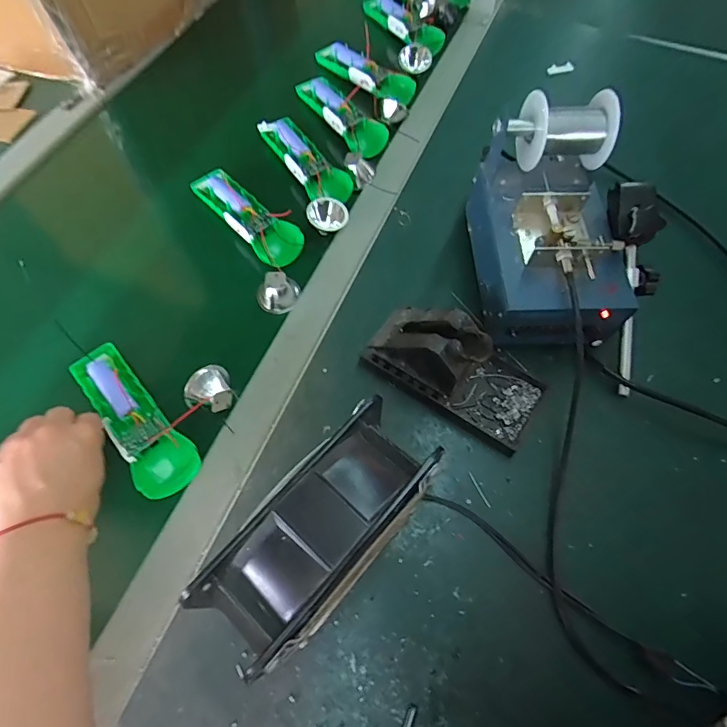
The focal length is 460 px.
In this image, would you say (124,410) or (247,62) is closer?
(124,410)

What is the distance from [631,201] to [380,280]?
0.742 feet

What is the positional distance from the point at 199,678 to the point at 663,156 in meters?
0.63

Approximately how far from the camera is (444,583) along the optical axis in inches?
13.65

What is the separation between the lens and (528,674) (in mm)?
317

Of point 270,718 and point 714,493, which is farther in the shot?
point 714,493

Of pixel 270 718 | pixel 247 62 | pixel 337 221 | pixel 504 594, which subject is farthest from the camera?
pixel 247 62

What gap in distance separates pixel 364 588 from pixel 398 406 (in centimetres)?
15.2

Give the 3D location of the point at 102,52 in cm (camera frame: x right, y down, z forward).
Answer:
(-31.8, -38.0, 56.1)

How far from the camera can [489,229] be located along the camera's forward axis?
0.40 meters

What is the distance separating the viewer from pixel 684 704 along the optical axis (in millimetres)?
294

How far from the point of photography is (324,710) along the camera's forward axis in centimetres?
31.0

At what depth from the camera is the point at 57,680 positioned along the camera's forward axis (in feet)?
0.76

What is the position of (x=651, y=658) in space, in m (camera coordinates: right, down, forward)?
(0.194, 0.199, 0.309)

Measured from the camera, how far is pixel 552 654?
320mm

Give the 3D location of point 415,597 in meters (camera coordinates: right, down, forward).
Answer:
(0.039, 0.175, 0.343)

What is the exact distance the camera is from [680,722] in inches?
11.28

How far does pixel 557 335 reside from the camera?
1.321 ft

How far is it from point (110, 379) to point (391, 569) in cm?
28.6

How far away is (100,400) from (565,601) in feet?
1.33

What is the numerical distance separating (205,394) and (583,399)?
13.06 inches

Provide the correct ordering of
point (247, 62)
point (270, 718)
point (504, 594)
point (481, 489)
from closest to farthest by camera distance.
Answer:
point (270, 718) → point (504, 594) → point (481, 489) → point (247, 62)

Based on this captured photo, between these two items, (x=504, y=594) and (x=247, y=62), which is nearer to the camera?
(x=504, y=594)
